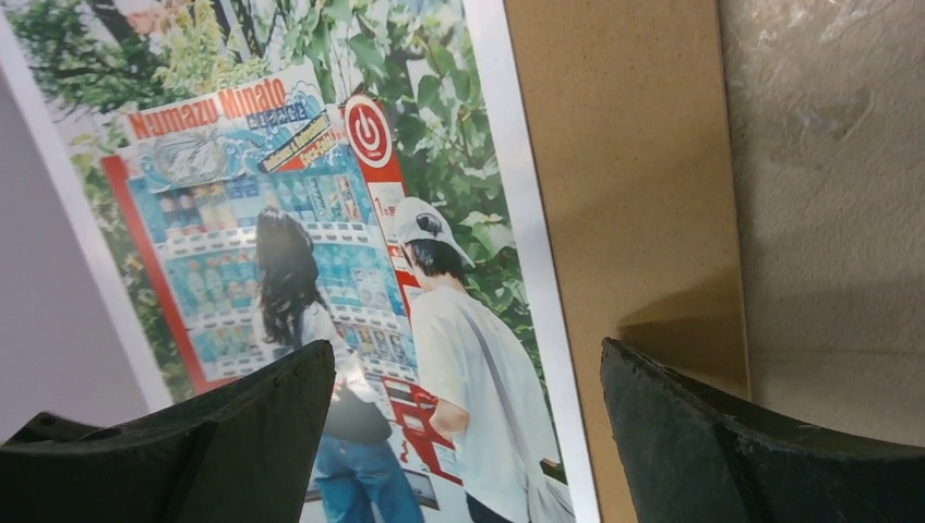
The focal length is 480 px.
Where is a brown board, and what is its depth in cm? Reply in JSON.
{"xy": [617, 59], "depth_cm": 11.2}
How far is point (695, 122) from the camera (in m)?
0.107
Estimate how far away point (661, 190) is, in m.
0.120
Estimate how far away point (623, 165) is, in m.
0.124
